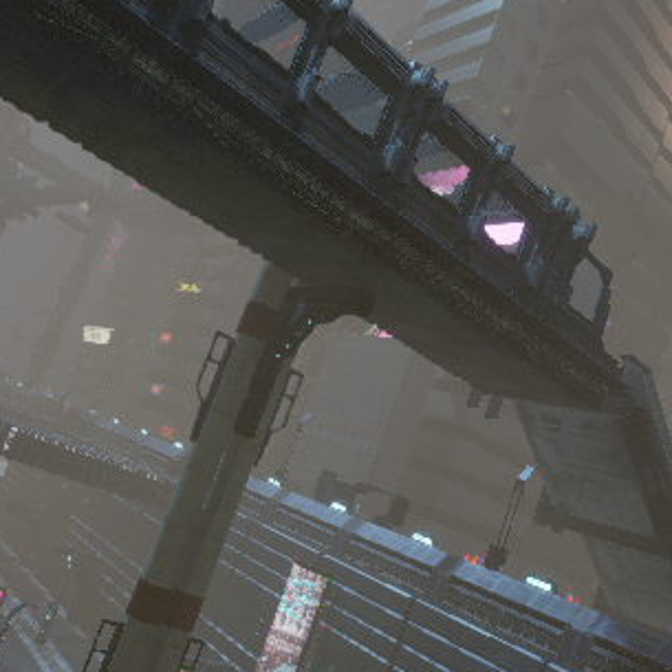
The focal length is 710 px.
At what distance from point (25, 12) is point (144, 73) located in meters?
2.35

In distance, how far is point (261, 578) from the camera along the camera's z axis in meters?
36.2

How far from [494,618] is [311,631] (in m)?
8.72

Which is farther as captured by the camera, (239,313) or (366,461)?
(239,313)

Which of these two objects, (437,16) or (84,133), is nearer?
(84,133)

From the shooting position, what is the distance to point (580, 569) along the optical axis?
6155 cm

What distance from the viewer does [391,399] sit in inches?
2011

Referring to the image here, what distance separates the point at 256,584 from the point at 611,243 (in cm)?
4733

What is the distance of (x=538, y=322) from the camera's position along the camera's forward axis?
2068cm

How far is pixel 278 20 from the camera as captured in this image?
17.7 metres

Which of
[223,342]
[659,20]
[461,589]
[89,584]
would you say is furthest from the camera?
[223,342]

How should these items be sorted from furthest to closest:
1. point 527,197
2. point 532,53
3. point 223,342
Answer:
point 223,342 → point 532,53 → point 527,197

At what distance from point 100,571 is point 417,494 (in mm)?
23022

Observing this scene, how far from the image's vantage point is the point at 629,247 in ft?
217

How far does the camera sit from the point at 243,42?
14422 millimetres

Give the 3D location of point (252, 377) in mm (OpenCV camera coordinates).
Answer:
(-2707, 1315, 21666)

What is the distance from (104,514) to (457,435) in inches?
1048

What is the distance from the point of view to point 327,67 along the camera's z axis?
3099 inches

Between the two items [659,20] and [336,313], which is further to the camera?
[659,20]

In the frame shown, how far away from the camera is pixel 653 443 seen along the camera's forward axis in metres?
25.4

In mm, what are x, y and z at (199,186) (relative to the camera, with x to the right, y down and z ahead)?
(-3395, -3620, 16899)

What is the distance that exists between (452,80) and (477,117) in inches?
160

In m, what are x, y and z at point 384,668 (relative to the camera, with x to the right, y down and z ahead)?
(1.81, 13.67, 29.07)
